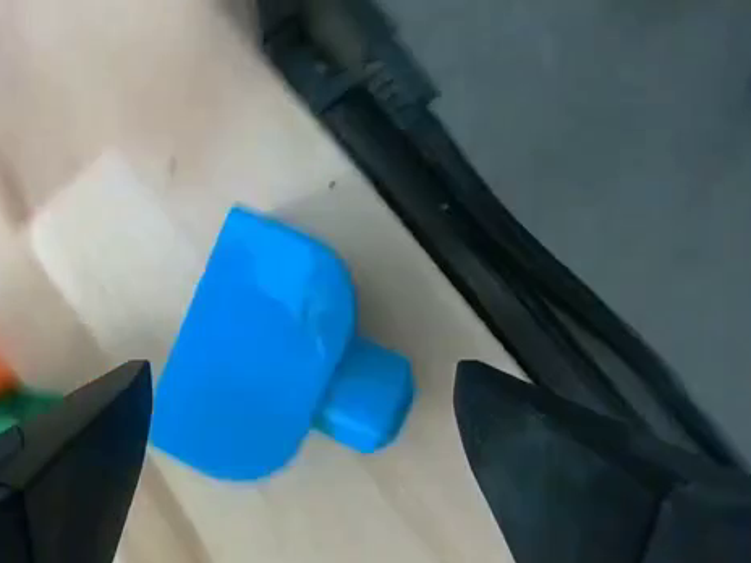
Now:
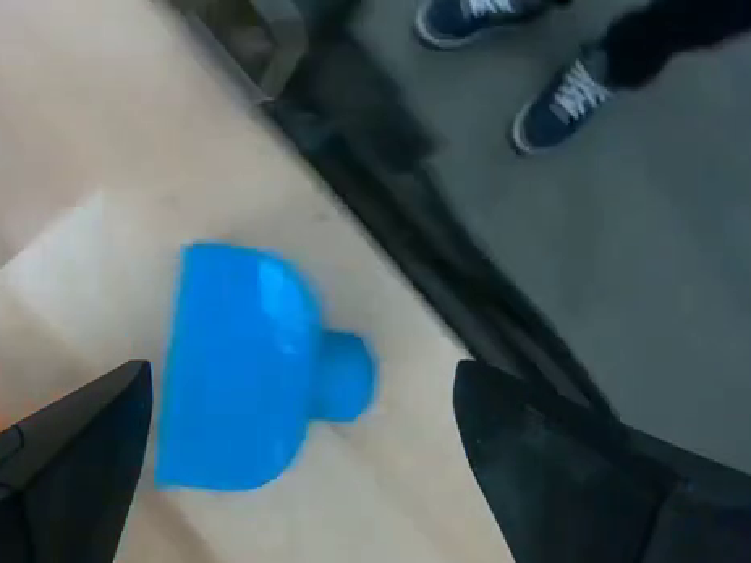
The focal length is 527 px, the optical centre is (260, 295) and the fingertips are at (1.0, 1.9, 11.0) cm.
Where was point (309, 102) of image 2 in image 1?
[318, 50]
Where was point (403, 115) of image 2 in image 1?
[401, 54]
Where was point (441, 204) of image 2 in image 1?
[459, 158]
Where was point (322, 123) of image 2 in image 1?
[335, 76]
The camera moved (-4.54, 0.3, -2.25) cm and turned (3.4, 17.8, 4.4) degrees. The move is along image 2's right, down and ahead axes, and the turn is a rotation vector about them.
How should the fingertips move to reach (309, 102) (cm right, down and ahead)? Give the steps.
Match in image 1: (318, 50)
Lens distortion: small
With the camera's turn undone = (318, 50) rotated by (-3.4, -17.8, -4.4) degrees = (135, 85)
Disparity in x = 135 - 309 = -174 px
Pixels from centre = 135 - 260 = -125 px
Depth = (focal length * move right - pixels from centre * move ahead) / disparity = (527 * (-4.54) - (-125) * (-2.25)) / (-174) = (-2392.58 - 281.25) / (-174) = -2673.83 / (-174) = 15.4 cm
Right of the camera = (x - centre x) * depth / focal length = (309 - 260) * 15.4 / 527 = 1.4 cm
Down from the camera = (y - centre y) * depth / focal length = (102 - 295) * 15.4 / 527 = -5.6 cm
From the fingertips = (right, down, depth) - fingertips = (1.4, -5.6, 15.4) - (1.0, 1.9, 11.0) = (0.4, -7.5, 4.4) cm
If I closed now, would that point be between the fingertips? no
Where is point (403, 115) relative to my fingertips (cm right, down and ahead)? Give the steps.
Match in image 1: (401, 54)
Lens distortion: small
With the camera's turn undone = (401, 54) rotated by (-3.4, -17.8, -4.4) degrees = (216, 94)
Disparity in x = 216 - 403 = -187 px
Pixels from centre = 216 - 260 = -44 px
Depth = (focal length * move right - pixels from centre * move ahead) / disparity = (527 * (-4.54) - (-44) * (-2.25)) / (-187) = (-2392.58 - 99) / (-187) = -2491.58 / (-187) = 13.3 cm
Right of the camera = (x - centre x) * depth / focal length = (403 - 260) * 13.3 / 527 = 3.6 cm
Down from the camera = (y - centre y) * depth / focal length = (115 - 295) * 13.3 / 527 = -4.5 cm
From the fingertips = (right, down, depth) - fingertips = (3.6, -4.5, 13.3) - (1.0, 1.9, 11.0) = (2.6, -6.4, 2.3) cm
If I closed now, would that point be between the fingertips? no
